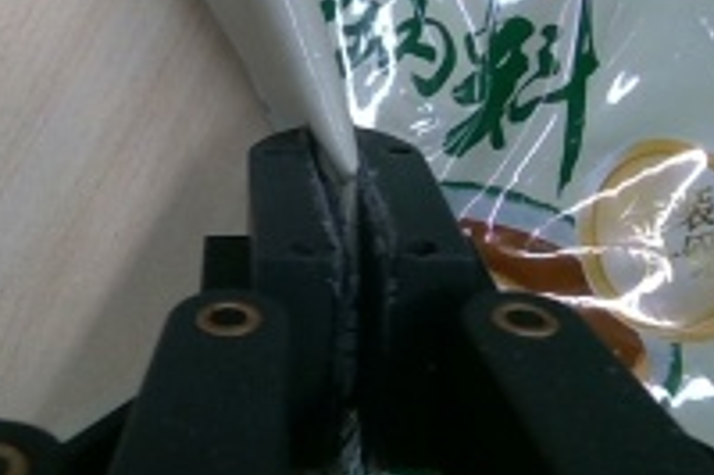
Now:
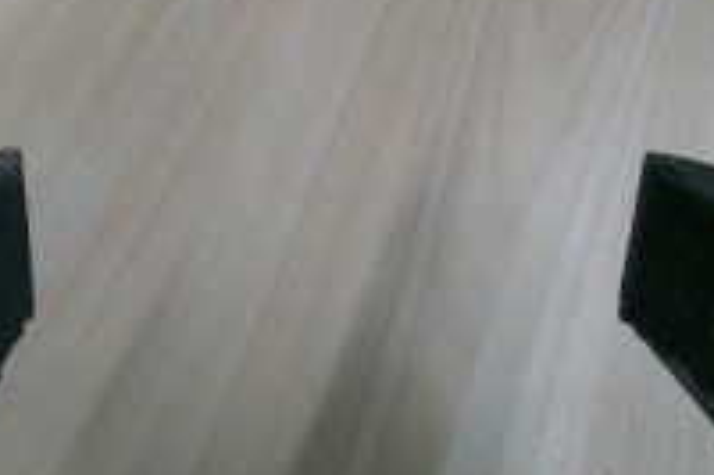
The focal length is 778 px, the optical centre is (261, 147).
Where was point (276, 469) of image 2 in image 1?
hidden
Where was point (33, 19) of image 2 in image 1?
out of view
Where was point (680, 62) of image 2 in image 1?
out of view
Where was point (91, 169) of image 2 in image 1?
[143, 0]
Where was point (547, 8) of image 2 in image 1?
out of view
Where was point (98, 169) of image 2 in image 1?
[151, 0]
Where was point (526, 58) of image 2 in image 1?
out of view
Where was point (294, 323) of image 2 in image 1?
hidden
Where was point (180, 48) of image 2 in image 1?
out of view
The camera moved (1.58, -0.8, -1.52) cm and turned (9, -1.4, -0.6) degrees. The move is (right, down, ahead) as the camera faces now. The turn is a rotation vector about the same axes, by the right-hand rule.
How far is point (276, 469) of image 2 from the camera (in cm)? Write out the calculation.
Match in image 1: hidden, so can't triangulate
Depth by eye ≈ 12.4 cm
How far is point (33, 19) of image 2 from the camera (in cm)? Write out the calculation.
Match in image 1: out of view, so can't triangulate
Depth by eye ≈ 15.8 cm
